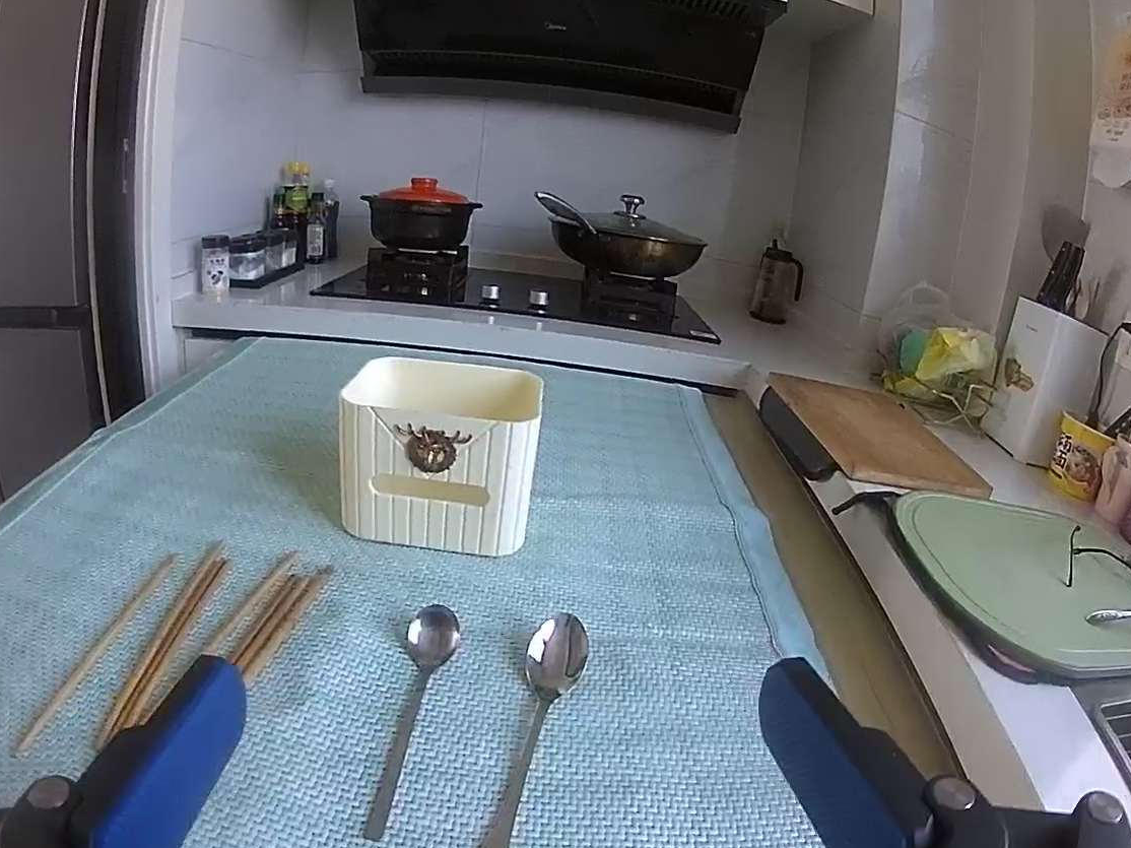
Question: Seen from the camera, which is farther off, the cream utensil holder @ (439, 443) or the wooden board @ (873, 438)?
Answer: wooden board

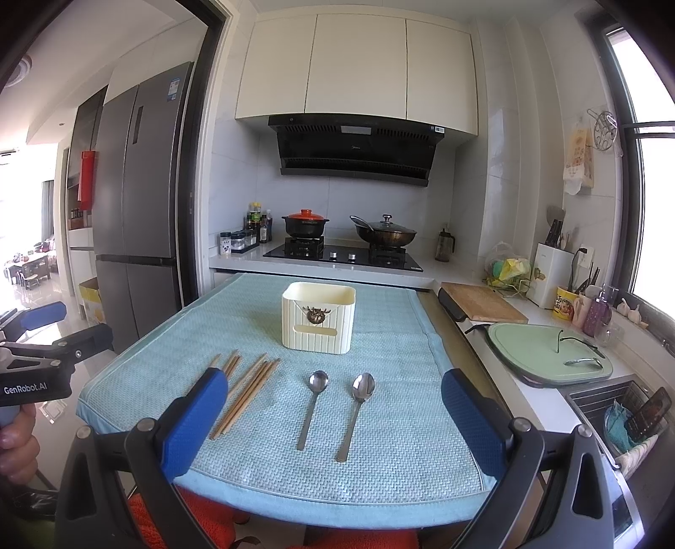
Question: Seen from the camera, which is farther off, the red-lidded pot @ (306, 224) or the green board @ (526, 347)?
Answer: red-lidded pot

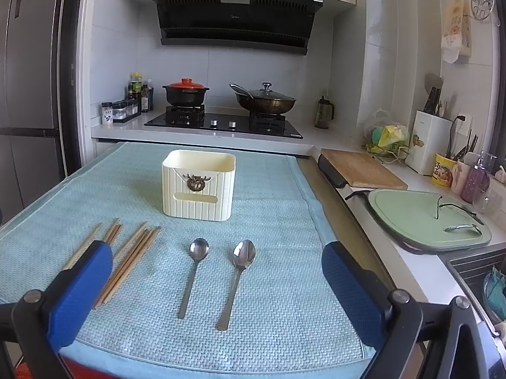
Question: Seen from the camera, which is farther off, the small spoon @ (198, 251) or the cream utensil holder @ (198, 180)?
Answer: cream utensil holder

